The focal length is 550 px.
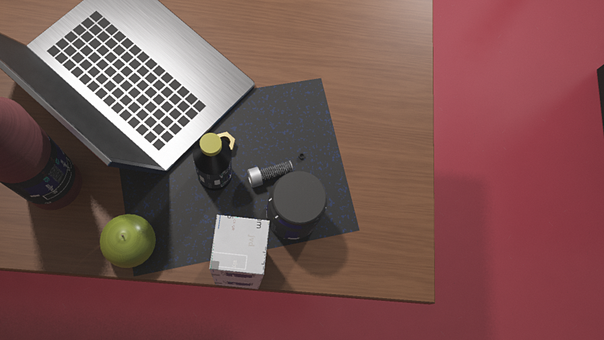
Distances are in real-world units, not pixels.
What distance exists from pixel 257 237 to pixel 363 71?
442 millimetres

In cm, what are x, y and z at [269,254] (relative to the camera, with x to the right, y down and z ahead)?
(-5.3, 13.6, 87.8)

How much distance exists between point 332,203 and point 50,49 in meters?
0.544

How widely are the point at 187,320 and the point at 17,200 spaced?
0.843 m

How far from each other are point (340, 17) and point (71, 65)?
0.485m

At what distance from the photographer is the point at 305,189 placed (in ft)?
2.610

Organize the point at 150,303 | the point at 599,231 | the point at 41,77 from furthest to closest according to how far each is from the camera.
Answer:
the point at 599,231 → the point at 150,303 → the point at 41,77

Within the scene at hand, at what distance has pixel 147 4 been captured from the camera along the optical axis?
0.975 metres

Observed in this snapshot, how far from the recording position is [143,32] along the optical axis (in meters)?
0.958

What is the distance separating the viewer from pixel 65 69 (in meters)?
0.921

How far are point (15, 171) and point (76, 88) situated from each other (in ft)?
0.892

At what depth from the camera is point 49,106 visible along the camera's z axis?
701mm

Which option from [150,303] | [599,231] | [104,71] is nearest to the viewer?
[104,71]

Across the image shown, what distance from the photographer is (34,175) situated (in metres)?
0.719

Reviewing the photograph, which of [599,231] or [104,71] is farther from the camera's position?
[599,231]

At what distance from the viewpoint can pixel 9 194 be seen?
86.1 cm

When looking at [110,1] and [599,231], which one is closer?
[110,1]

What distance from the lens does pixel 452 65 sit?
76.93 inches

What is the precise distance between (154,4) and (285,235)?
1.571 ft

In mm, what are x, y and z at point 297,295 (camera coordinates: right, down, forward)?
(-13, 381, 1654)

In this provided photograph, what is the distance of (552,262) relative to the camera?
5.826 feet

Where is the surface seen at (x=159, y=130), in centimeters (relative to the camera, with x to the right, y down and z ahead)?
(-23.6, -6.5, 90.6)

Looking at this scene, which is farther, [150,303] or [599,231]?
[599,231]
